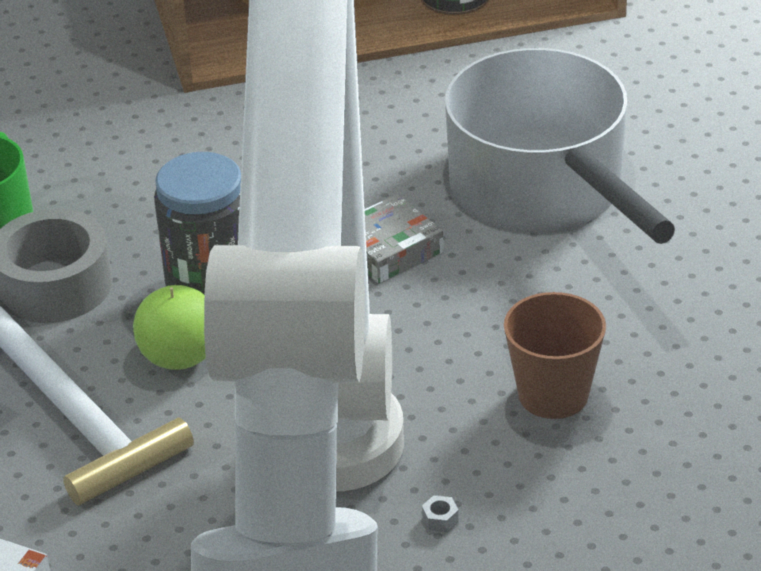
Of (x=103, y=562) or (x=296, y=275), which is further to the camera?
(x=103, y=562)

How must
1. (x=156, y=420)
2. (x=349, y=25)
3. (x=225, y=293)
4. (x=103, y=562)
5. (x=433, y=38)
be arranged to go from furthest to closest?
1. (x=433, y=38)
2. (x=156, y=420)
3. (x=103, y=562)
4. (x=349, y=25)
5. (x=225, y=293)

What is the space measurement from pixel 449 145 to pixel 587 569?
1.640 feet

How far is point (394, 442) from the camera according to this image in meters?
1.754

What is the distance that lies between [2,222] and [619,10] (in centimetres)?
71.4

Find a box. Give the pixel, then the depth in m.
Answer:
(398, 238), 1.965 m

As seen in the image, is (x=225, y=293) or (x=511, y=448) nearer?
(x=225, y=293)

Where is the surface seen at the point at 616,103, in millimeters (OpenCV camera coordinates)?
(224, -173, 2041)

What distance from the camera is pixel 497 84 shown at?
2.088 meters

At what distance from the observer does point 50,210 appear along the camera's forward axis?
1982 millimetres

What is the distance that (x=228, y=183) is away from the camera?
1.849m

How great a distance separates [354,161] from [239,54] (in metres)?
0.678

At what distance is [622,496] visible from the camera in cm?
174.0

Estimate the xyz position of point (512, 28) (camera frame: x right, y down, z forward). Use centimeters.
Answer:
(13.9, -27.0, 225.8)

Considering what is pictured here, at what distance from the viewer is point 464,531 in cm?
171.6

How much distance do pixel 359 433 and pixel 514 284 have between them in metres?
0.272

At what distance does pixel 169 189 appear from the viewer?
6.057 feet

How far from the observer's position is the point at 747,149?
6.873 ft

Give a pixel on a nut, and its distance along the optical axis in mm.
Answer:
(440,507), 1730 mm
